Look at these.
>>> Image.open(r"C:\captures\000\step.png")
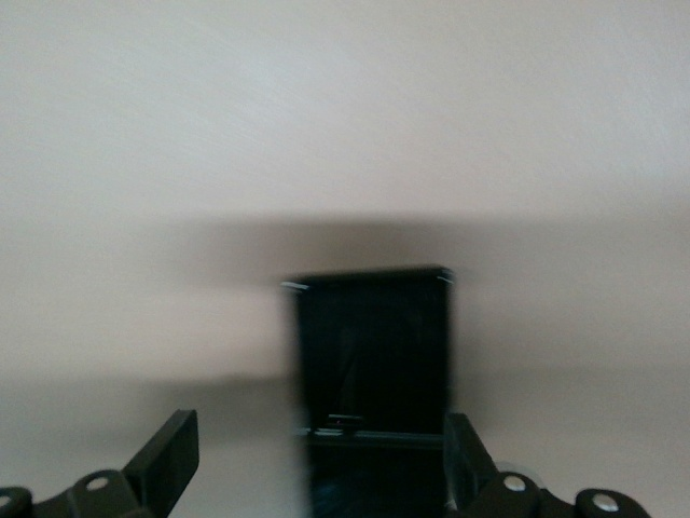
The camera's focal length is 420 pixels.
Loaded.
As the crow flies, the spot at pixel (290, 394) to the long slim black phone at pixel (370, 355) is 1.9 inches.
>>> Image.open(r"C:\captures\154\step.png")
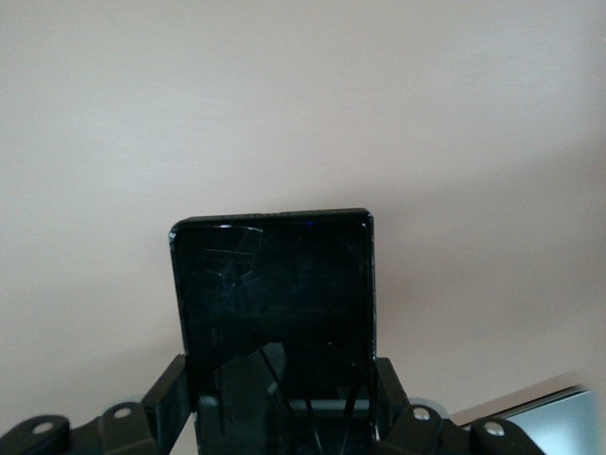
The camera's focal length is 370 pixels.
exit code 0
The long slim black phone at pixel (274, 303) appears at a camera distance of 5.2 inches.
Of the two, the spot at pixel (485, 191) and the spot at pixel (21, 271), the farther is the spot at pixel (485, 191).
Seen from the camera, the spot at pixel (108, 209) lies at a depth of 11.2 inches.
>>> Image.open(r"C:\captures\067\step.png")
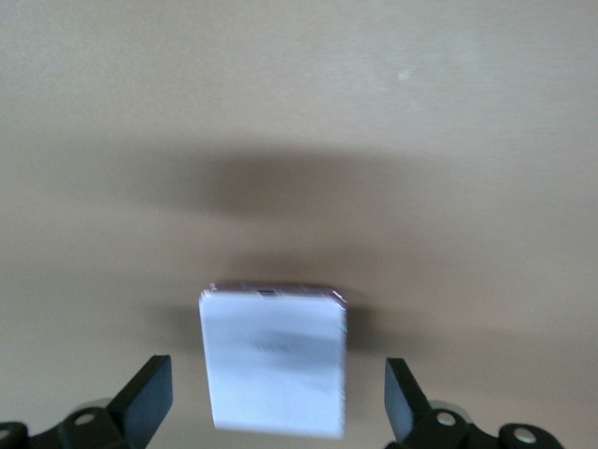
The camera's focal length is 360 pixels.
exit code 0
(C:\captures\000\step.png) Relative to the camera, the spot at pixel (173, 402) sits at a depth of 7.4 inches.
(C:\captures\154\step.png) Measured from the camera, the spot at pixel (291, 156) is 11.8 inches away.
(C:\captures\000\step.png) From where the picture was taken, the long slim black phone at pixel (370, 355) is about 6.7 inches away.
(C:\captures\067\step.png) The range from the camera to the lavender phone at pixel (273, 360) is 7.3 inches.
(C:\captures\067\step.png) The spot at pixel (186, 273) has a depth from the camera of 7.6 inches.
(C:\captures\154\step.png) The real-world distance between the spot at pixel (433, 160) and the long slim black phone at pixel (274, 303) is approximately 9.4 inches.
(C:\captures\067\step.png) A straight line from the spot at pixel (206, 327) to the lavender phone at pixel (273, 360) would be 1.5 inches long.
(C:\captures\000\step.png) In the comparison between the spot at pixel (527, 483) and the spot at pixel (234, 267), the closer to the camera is the spot at pixel (527, 483).
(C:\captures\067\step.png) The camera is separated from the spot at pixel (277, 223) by 7.1 inches.
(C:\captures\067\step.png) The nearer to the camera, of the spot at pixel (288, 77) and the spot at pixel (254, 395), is the spot at pixel (288, 77).
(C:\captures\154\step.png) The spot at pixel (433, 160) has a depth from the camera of 12.5 inches.
